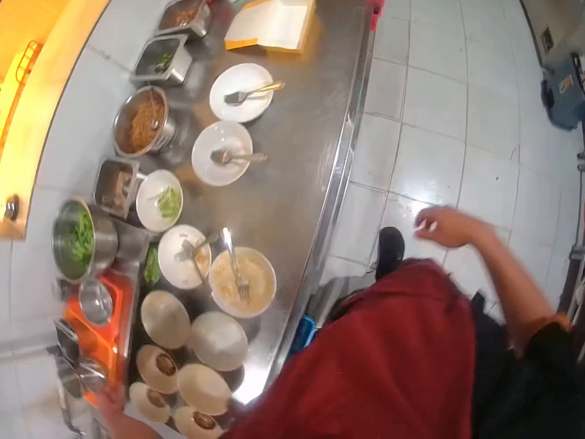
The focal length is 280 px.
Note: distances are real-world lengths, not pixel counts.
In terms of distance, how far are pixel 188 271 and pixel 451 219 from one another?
591 mm

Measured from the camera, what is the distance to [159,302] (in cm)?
65.4

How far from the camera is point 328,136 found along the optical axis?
0.64m

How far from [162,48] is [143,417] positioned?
3.871ft

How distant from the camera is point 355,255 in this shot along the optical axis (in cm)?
140.9

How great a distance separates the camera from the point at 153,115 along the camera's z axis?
69.6 cm

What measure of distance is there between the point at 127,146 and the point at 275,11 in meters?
0.61

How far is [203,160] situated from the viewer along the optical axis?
65.6 cm

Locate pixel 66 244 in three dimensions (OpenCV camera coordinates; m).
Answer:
(-0.601, 0.073, 0.577)

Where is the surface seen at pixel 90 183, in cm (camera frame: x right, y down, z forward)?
(-58.2, -10.1, 65.9)

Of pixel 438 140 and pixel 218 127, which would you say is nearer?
pixel 218 127

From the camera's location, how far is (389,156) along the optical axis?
1.39 meters

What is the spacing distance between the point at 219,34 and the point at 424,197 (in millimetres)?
1225

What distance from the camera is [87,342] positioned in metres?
0.67

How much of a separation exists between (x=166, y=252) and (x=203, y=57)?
607 millimetres

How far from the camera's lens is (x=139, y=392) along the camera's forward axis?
658 mm

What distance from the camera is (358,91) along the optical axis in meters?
0.90

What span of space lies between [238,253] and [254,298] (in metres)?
0.11

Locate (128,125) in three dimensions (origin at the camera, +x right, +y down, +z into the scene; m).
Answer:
(-0.490, -0.286, 0.714)

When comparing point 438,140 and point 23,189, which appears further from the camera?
point 438,140
